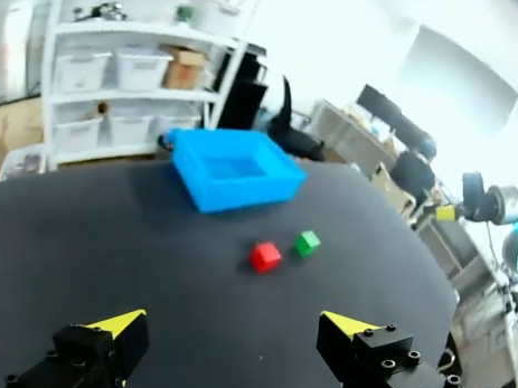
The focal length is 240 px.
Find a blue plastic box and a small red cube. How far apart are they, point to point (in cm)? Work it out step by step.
Blue plastic box: at (231, 169), depth: about 50.8 cm
Small red cube: at (265, 256), depth: about 33.6 cm
Gap in the image plane: about 17.7 cm
Depth gap = 50.8 - 33.6 = 17.2 cm
Total distance = sqrt(gap in the image plane^2 + depth gap^2) = sqrt(17.7^2 + 17.2^2) = 24.7 cm
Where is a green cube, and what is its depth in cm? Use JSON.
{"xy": [308, 242], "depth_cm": 39.0}
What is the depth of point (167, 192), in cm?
39.7
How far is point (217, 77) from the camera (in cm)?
162.6
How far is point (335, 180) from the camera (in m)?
0.688
